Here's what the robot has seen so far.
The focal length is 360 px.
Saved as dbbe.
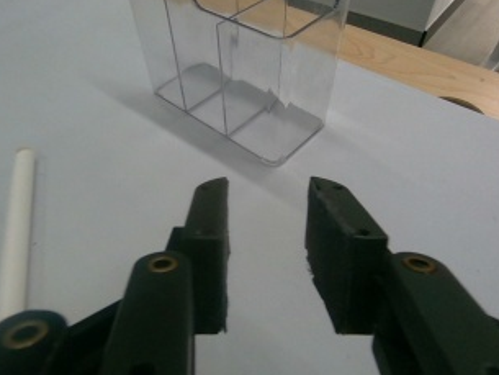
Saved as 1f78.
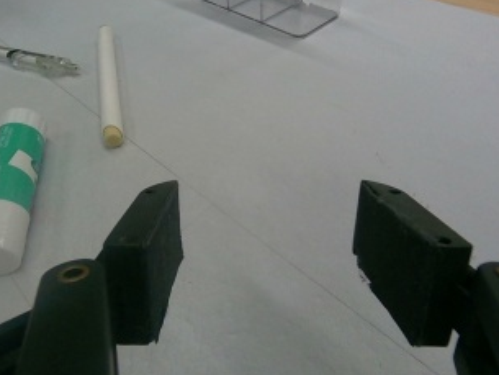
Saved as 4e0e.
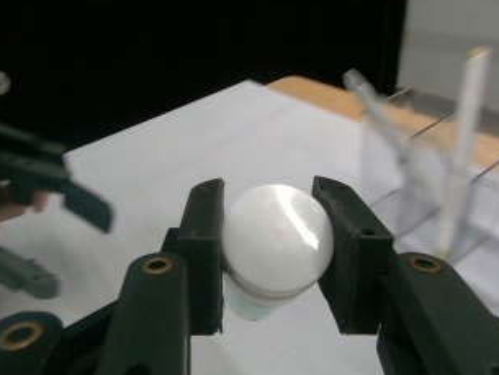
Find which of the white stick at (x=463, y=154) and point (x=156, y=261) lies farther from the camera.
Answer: white stick at (x=463, y=154)
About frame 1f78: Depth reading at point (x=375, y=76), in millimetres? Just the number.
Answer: 255
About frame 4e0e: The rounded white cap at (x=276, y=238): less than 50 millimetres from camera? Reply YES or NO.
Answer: NO
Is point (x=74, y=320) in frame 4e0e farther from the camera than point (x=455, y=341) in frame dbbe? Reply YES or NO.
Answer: YES
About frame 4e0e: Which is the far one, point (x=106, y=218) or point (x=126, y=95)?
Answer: point (x=126, y=95)
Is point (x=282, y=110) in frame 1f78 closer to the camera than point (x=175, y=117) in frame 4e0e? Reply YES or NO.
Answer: YES
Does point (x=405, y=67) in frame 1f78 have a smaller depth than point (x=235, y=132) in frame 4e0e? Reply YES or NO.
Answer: YES
